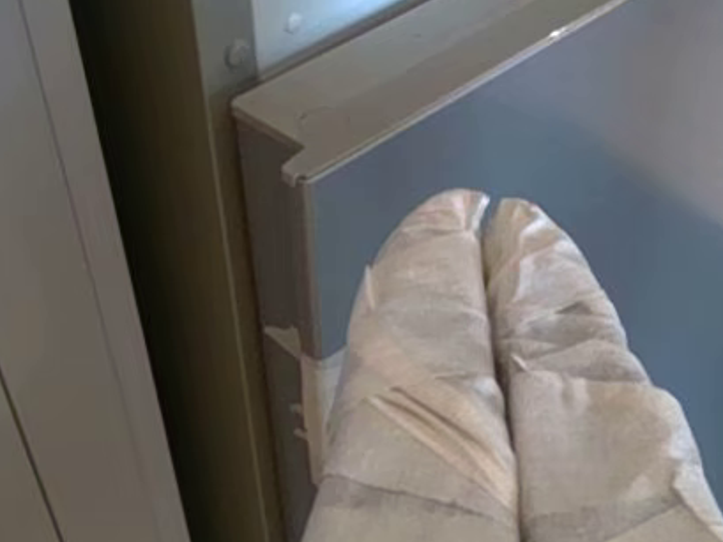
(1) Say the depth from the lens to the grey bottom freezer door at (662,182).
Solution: around 63.4 cm
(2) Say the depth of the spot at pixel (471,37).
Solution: around 48.4 cm
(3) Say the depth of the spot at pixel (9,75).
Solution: around 40.7 cm
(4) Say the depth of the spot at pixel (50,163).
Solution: around 44.1 cm
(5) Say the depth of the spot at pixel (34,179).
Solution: around 44.0 cm
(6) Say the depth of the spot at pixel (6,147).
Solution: around 42.2 cm
